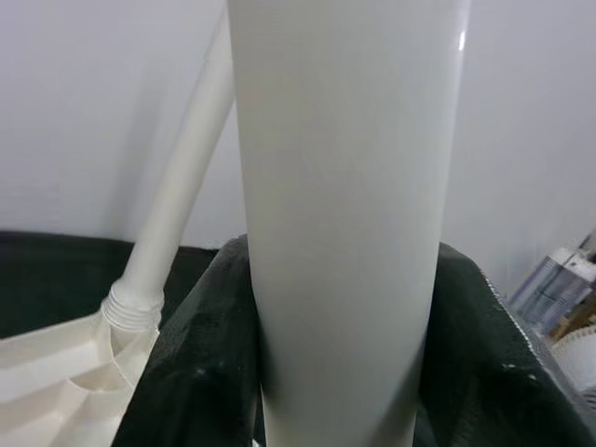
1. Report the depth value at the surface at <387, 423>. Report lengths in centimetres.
6.9 cm
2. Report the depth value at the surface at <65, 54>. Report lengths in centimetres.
34.2 cm
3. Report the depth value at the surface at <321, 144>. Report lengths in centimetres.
5.5 cm
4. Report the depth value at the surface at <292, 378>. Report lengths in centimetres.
6.7 cm
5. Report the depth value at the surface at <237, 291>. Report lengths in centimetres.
6.6 cm
